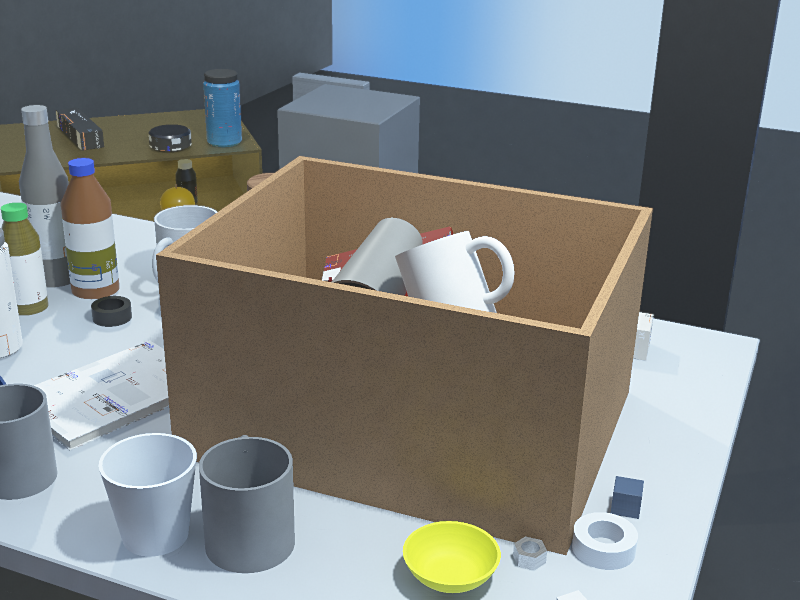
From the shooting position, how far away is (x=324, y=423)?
1.008 meters

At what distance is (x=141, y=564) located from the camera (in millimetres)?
949

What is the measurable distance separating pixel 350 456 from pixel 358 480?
0.085 ft

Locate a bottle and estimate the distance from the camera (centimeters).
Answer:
[44,194], 137.6 centimeters

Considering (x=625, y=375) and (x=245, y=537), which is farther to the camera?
(x=625, y=375)

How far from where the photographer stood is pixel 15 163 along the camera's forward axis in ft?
7.056

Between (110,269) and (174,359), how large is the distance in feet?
1.324

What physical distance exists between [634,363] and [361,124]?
2378mm

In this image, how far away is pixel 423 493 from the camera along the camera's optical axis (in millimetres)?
1000

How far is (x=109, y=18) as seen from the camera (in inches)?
173.26

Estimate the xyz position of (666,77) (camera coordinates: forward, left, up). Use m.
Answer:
(2.100, -0.510, 0.426)

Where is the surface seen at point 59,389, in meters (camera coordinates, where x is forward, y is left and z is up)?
(1.182, 0.367, -0.096)

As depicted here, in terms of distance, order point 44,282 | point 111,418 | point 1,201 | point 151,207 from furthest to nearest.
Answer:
point 151,207 → point 1,201 → point 44,282 → point 111,418

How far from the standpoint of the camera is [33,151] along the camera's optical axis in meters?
1.365

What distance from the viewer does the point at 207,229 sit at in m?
1.059

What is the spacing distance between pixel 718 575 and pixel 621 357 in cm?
143.0

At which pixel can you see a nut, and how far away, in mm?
[530,553], 951 mm

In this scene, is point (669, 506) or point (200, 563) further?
point (669, 506)

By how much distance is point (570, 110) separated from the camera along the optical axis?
5416mm
